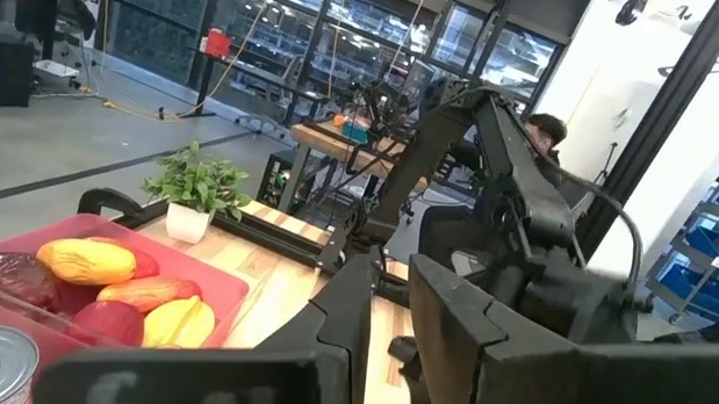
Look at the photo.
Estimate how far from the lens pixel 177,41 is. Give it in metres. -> Around 4.563m.
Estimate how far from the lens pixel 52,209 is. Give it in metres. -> Around 1.959m.
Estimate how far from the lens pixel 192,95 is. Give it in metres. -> Around 4.642m.
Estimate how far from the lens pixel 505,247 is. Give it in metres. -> Around 0.336m.
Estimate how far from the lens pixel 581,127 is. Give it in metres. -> Around 3.996m.
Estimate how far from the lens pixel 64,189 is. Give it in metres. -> Around 2.164m.
